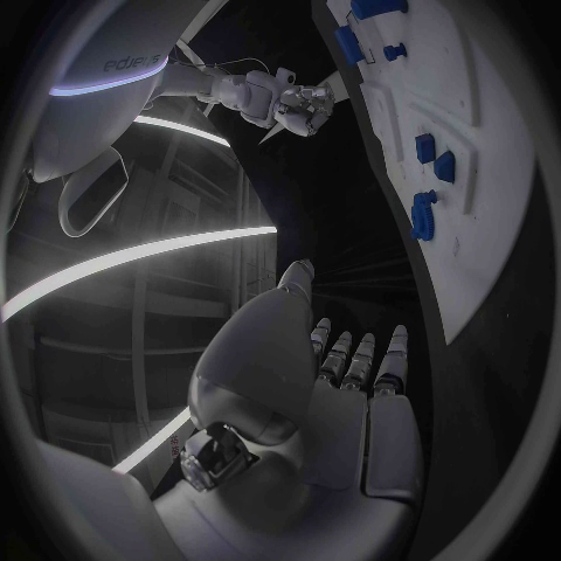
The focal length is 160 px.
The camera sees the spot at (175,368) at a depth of 2.02 m.
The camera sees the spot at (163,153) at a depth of 1.99 m.
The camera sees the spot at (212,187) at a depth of 2.96 m.
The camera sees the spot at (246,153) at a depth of 1.35 m.
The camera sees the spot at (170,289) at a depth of 1.98 m.
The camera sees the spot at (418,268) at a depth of 0.25 m.
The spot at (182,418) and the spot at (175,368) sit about 1.08 m from each other.
